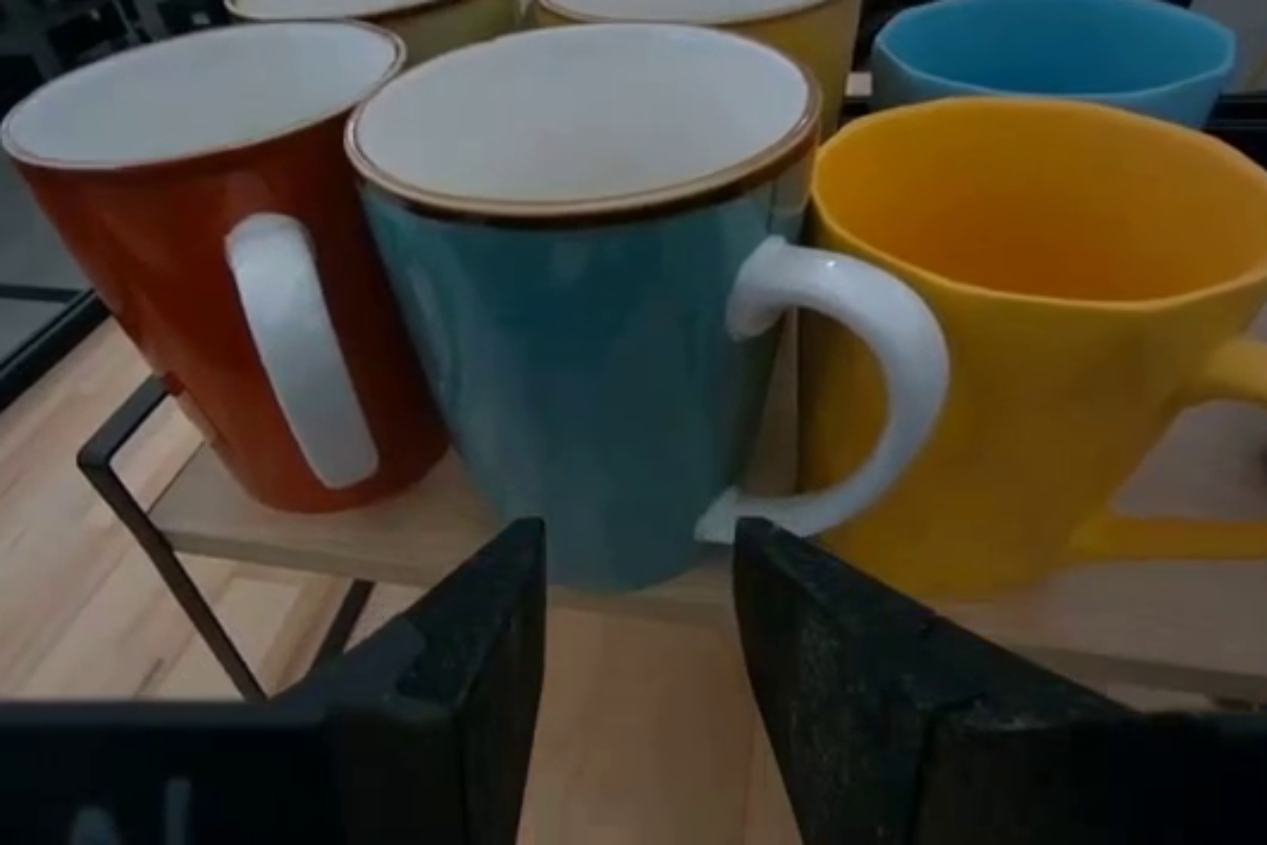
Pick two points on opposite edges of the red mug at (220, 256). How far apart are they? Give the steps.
Physical span ≈ 12.6 cm
Edge pixels: (196, 35), (246, 488)
Span in pixels = √((246 − 196)² + (488 − 35)²) = 456 px
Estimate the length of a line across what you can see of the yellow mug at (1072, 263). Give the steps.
Physical span ≈ 10.5 cm
Edge pixels: (1067, 102), (1083, 562)
Span in pixels = √((1083 − 1067)² + (562 − 102)²) = 460 px
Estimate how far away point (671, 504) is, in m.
0.180
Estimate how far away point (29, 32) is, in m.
3.164
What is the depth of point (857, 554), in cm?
19.2
